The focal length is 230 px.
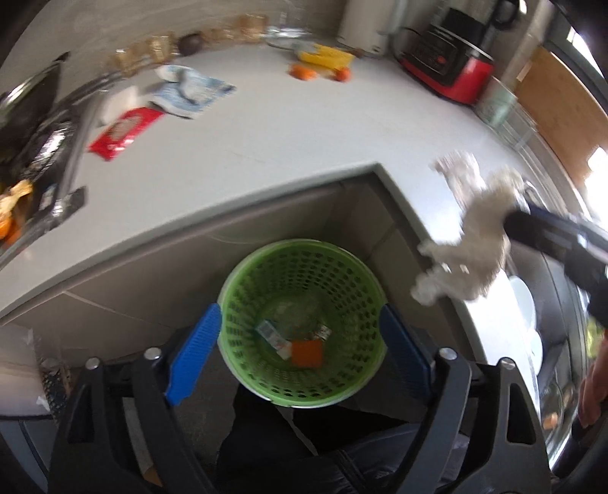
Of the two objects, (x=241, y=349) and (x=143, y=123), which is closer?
(x=143, y=123)

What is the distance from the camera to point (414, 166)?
0.278 metres

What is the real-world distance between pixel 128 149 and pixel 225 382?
3.152 feet

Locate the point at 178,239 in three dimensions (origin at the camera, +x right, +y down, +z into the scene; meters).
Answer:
(-0.147, -0.010, 0.256)

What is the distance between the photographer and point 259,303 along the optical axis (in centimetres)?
52.7

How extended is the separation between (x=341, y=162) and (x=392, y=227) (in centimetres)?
11.6

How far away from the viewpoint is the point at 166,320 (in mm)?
518

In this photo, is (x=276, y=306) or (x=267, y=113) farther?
(x=276, y=306)

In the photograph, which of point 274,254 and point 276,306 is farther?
point 276,306

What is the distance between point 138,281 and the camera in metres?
0.289

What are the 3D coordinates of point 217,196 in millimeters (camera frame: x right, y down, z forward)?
(-83, -52, 223)

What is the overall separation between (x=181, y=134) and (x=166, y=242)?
14.8 centimetres

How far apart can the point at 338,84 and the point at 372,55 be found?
29.3 centimetres

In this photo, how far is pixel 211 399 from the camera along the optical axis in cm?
82.5

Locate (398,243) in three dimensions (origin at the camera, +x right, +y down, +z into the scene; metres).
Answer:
(0.137, -0.006, 0.304)

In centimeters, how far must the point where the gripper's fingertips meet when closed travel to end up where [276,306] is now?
43.3

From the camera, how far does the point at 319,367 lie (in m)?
0.495

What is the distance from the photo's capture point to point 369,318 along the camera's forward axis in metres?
0.387

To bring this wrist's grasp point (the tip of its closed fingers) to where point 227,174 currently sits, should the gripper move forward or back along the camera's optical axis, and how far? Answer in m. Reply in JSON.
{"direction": "forward", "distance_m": 0.106}

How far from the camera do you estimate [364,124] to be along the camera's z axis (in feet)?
1.000

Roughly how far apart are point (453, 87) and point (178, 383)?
687 mm

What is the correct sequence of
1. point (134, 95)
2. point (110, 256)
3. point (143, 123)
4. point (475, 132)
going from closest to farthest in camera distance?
point (110, 256)
point (143, 123)
point (134, 95)
point (475, 132)

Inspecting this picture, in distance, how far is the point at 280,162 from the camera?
9.85 inches

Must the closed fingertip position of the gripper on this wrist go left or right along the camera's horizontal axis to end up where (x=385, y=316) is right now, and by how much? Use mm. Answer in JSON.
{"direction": "right", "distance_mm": 40}

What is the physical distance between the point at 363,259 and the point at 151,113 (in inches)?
17.85

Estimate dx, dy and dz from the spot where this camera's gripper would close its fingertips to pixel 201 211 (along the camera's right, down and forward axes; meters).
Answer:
(-0.097, -0.071, 0.087)

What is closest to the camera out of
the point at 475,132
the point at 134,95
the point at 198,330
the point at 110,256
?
the point at 198,330
